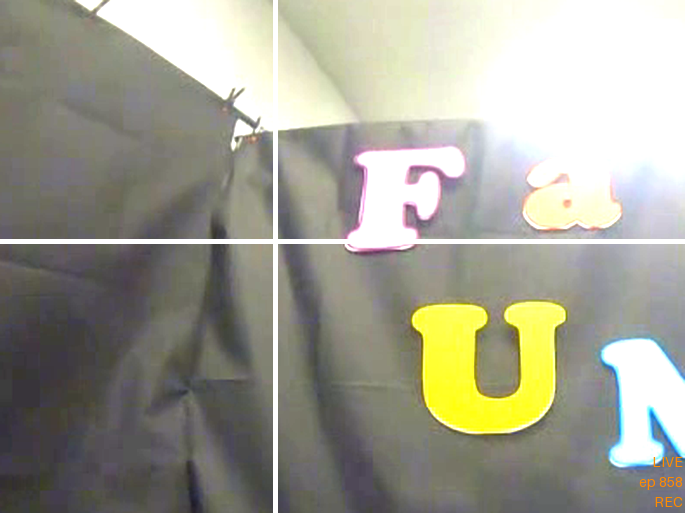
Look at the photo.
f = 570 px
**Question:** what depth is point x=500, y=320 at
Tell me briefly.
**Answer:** Approximately 1.18 m.

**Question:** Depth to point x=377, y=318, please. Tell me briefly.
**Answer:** Estimated at 1.22 m.

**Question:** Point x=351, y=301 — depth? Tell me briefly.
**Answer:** The depth is 1.24 m.

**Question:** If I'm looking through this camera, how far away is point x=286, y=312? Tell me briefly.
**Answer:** The camera is 1.23 m from point x=286, y=312.

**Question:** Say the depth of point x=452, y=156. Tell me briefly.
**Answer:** That's 1.43 m.

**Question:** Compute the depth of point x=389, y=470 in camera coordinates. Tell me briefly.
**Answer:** 1.05 m.

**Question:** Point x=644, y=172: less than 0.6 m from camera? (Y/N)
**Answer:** N

